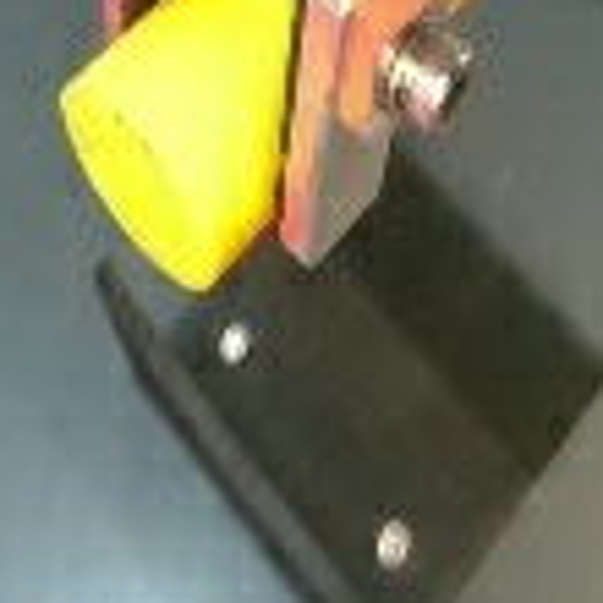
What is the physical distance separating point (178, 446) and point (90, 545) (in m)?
0.041

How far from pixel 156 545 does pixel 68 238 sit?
10.0 cm

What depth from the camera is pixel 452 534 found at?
11.64 inches

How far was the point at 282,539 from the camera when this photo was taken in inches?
9.58

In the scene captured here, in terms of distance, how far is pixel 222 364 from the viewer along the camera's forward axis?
31.3 centimetres

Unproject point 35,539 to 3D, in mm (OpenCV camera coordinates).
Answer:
(-96, 65, 300)

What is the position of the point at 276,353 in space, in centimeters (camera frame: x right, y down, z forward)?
(-1.0, 1.4, 31.4)

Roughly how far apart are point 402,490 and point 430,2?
0.196 m

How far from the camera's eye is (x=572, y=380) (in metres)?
0.286

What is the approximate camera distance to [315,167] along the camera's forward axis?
5.24 inches

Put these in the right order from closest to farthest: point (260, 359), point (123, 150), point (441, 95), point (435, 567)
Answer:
point (441, 95)
point (123, 150)
point (435, 567)
point (260, 359)

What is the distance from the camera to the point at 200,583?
297 millimetres

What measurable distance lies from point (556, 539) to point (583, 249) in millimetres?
83

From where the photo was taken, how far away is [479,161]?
0.345 m

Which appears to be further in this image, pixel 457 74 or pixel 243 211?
pixel 243 211

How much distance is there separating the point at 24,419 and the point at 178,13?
0.659 ft

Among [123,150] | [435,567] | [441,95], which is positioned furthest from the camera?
[435,567]

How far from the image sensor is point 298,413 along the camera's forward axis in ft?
1.009

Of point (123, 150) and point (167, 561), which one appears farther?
point (167, 561)

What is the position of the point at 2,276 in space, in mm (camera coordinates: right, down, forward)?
(-119, -7, 331)

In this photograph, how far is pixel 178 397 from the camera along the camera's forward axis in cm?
25.4

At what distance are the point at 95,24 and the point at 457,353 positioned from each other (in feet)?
0.610

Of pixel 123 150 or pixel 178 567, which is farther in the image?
pixel 178 567
